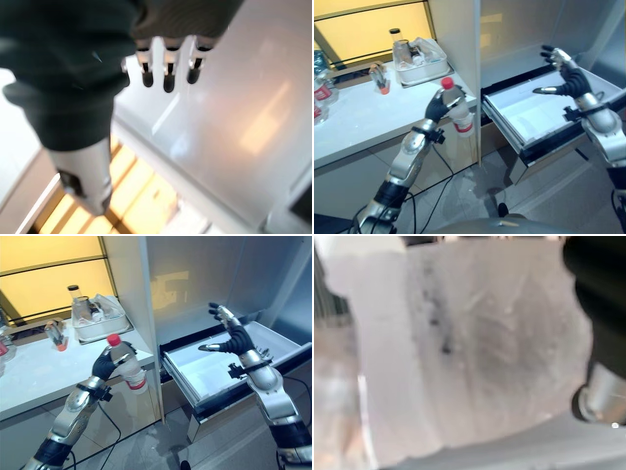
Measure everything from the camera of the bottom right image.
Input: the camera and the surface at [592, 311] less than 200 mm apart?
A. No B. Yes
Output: B.
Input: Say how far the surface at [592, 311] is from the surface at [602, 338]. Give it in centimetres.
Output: 1.1 cm
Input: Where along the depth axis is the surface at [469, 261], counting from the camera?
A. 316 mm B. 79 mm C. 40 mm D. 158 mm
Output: D.
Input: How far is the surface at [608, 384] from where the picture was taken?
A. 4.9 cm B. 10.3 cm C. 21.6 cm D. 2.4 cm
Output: B.
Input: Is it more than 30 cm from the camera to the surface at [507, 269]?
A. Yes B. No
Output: B.
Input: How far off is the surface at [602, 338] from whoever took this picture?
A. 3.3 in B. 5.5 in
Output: A.
